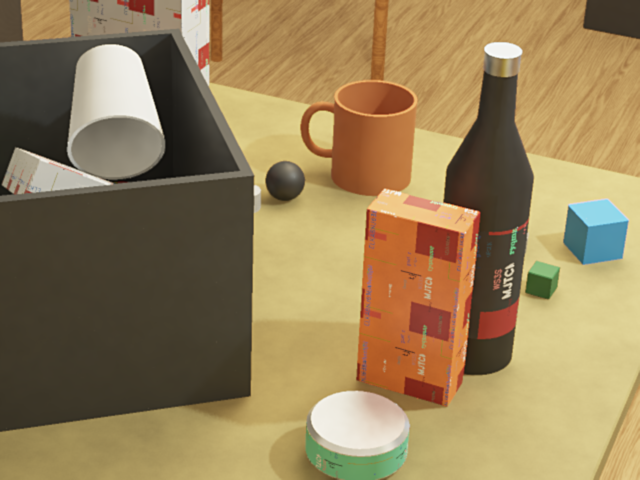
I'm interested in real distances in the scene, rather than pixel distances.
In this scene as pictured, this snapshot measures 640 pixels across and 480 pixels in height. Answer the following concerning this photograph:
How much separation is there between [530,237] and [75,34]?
54.6cm

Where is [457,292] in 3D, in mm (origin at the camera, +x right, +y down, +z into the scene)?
(114, 44, 1283)

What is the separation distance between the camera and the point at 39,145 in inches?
58.70

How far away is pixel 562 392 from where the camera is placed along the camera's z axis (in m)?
1.369

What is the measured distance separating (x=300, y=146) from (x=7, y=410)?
58.3cm

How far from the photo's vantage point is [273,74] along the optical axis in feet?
11.795

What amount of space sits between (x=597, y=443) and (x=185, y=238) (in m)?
0.391

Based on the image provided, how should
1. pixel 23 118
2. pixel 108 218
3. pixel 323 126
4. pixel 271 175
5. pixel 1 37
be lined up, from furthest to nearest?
pixel 1 37
pixel 323 126
pixel 271 175
pixel 23 118
pixel 108 218

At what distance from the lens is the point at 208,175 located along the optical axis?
1.231m

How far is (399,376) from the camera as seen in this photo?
1350 millimetres

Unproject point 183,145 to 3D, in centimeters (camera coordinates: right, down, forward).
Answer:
(-13.1, -9.0, 147.5)

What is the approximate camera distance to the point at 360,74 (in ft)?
11.853

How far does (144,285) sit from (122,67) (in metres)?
0.231

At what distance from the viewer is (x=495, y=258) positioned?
4.342 feet

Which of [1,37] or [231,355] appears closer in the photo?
[231,355]

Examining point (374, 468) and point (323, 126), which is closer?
point (374, 468)

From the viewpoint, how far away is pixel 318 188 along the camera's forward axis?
1.672m
